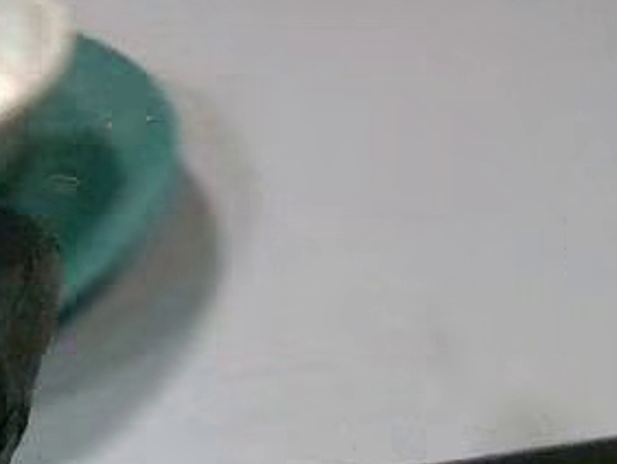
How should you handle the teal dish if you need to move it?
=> Grip it gently by the rim and keep it level, so that anything on it doesn't slide off.
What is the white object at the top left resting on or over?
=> It appears to be on or just above the teal dish.
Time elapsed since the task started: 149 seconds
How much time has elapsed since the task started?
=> 149 seconds
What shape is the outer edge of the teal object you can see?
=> Its visible edge is curved, as if it were round.
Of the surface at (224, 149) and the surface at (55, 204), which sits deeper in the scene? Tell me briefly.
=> The surface at (224, 149), I'd say.
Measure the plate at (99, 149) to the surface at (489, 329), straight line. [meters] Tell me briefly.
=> I'd say 0.145m.
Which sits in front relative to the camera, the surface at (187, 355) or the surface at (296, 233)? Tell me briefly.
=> The surface at (187, 355) is closer.
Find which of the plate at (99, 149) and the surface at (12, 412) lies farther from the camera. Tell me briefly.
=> The plate at (99, 149) sits farther back.
